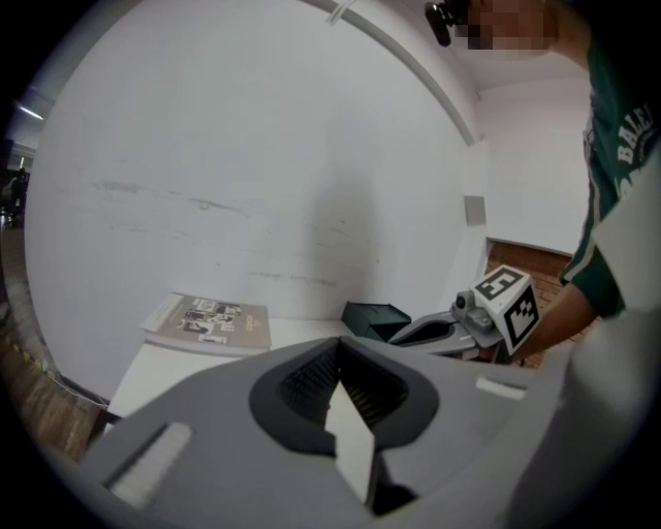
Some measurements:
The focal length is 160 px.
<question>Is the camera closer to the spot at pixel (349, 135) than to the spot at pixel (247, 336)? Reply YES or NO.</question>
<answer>NO</answer>
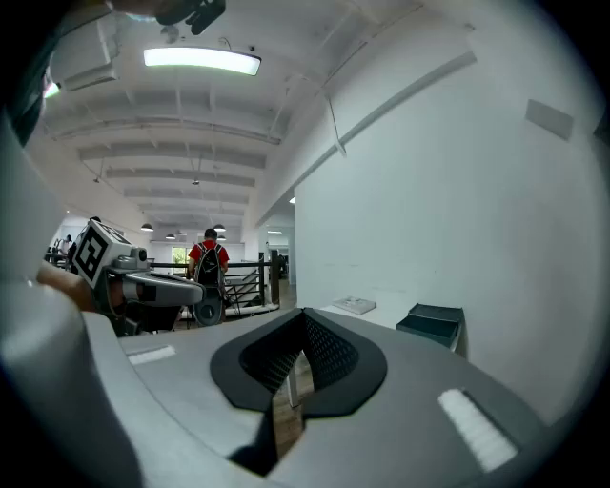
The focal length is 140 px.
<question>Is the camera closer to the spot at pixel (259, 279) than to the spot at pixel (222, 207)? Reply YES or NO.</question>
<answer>YES</answer>
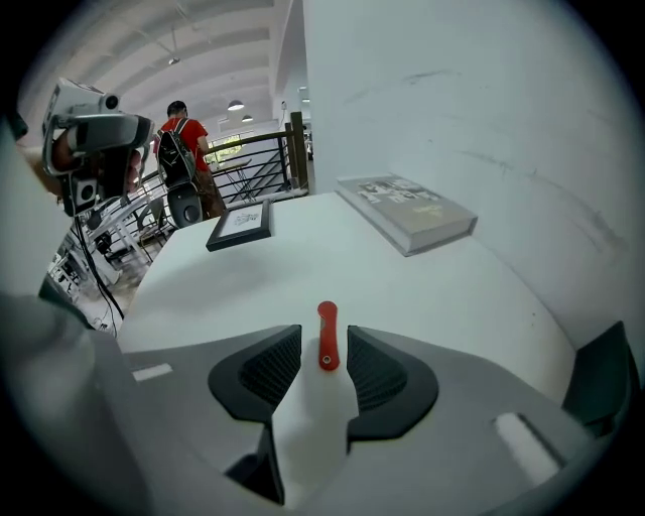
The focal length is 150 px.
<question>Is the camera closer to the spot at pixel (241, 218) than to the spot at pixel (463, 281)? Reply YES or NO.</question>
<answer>NO</answer>
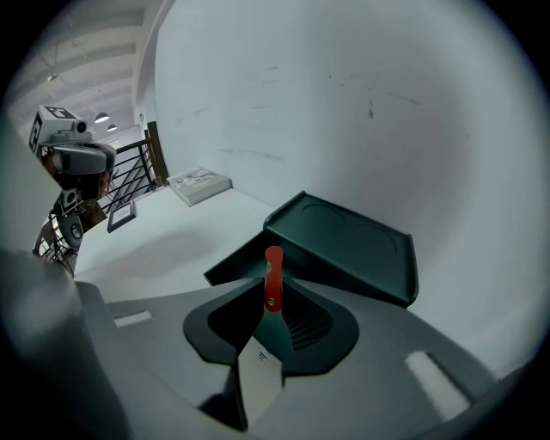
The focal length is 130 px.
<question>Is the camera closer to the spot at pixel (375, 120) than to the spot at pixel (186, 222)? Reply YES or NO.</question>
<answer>YES</answer>
